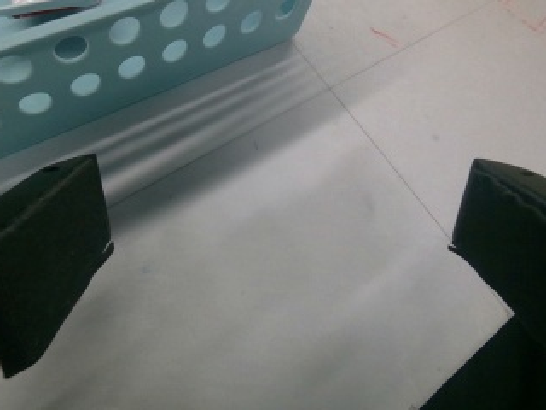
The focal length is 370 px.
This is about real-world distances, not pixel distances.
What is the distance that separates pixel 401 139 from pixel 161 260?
4.10 inches

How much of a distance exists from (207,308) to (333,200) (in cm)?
5.9

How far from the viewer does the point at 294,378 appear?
0.373 ft

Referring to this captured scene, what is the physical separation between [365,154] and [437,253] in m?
0.045

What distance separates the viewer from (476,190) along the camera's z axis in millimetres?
81

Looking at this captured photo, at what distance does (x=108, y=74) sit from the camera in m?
0.110

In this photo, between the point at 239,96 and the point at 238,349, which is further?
the point at 239,96

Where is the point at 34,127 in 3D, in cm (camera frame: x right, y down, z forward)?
(-7.5, -2.4, 11.2)

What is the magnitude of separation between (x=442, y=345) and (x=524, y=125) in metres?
0.106

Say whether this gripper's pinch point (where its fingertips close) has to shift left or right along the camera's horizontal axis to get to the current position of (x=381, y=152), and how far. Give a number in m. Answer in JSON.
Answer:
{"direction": "right", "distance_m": 0.043}

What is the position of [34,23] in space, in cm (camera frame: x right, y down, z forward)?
(-8.9, -6.8, 13.3)

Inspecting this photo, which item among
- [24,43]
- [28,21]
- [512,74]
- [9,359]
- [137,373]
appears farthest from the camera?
[512,74]

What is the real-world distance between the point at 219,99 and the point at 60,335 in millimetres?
96

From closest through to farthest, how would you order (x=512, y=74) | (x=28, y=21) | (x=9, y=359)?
(x=9, y=359)
(x=28, y=21)
(x=512, y=74)

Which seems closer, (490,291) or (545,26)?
(490,291)

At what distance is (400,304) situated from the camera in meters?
0.129

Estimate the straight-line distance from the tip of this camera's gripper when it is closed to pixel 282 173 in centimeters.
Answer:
3.0

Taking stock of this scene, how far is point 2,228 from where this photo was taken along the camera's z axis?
0.056m

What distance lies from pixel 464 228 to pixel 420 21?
0.131 m

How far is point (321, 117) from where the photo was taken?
0.148 meters

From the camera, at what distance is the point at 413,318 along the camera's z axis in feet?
0.420

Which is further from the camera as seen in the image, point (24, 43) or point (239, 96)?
point (239, 96)

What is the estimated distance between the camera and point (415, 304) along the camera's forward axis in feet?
0.425

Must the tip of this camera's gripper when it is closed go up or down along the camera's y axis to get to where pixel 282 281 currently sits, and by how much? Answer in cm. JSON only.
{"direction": "down", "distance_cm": 3.0}

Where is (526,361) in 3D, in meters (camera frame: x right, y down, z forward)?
(0.086, 0.053, 0.129)

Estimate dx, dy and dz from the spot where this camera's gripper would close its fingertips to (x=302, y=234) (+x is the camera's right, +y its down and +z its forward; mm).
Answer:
(11, 15, 22)

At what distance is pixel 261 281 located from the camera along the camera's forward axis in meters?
0.122
